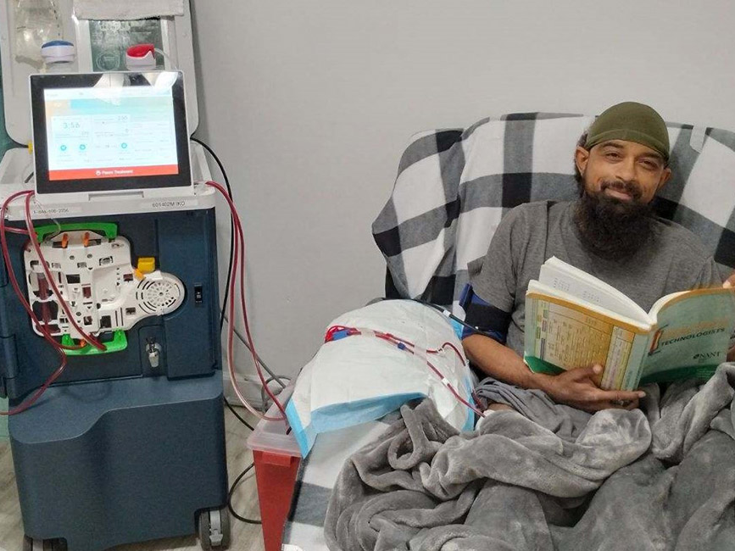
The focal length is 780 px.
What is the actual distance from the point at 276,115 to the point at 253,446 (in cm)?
86

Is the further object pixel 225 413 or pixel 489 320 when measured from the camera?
pixel 225 413

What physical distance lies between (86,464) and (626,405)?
1022 millimetres

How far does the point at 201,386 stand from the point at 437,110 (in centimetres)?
84

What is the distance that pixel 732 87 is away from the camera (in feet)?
5.46

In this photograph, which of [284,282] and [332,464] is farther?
[284,282]

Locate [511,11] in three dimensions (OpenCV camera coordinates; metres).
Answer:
(0.32, -0.59, 1.73)

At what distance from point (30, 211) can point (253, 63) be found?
727 millimetres

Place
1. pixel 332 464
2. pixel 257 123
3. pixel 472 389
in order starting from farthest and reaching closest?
pixel 257 123, pixel 472 389, pixel 332 464

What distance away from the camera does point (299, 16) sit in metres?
1.84

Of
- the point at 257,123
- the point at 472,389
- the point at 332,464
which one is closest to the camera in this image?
the point at 332,464

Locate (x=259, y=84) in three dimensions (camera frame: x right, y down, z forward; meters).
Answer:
(-0.27, -0.47, 1.92)

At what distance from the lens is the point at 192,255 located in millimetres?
1539

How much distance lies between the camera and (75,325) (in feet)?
4.90

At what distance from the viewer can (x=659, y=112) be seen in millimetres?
1723

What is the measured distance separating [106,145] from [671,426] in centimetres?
110

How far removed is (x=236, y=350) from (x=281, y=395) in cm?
63

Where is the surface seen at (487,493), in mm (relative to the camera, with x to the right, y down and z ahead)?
(172, 312, 1108)

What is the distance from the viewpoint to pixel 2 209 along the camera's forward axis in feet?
4.48

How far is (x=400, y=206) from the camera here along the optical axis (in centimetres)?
170

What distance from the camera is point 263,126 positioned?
1.95m

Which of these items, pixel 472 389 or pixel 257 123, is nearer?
pixel 472 389

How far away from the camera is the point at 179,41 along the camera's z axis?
5.74ft
